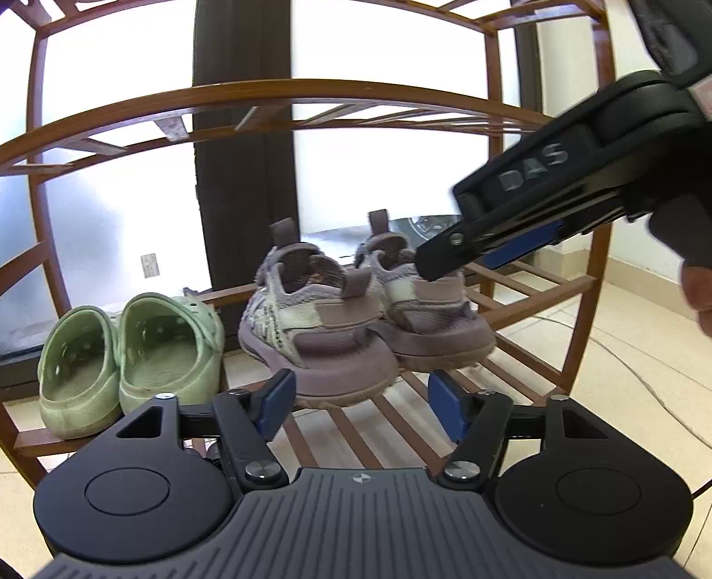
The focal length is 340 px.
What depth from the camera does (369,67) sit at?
2.185ft

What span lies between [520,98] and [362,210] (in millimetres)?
683

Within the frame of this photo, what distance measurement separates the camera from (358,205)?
2.554 feet

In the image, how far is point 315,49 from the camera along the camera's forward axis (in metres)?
0.601

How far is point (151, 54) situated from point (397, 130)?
591mm

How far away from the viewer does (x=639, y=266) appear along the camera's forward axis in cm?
86.9

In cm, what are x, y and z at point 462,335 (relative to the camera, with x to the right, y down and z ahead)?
(6.8, 2.9, 20.7)

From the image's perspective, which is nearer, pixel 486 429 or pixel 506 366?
pixel 486 429

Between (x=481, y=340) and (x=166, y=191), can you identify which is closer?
(x=481, y=340)

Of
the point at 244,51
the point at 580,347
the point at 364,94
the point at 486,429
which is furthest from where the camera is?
the point at 244,51

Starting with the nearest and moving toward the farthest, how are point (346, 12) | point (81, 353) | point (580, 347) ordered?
point (81, 353), point (580, 347), point (346, 12)

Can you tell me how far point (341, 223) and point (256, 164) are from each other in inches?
9.62

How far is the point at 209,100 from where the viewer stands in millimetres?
150

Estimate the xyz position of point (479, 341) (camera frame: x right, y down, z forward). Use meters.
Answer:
(0.081, 0.034, 0.211)

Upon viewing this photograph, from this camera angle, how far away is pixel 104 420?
162 mm

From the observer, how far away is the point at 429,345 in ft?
0.677

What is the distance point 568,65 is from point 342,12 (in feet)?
2.477

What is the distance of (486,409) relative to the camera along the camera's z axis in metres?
0.091

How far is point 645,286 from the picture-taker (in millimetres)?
852

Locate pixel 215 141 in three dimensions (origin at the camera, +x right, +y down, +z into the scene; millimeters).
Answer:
(-273, -285, 572)

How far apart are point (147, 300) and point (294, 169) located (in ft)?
1.701

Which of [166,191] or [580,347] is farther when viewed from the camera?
[166,191]

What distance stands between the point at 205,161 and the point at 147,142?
0.962ft
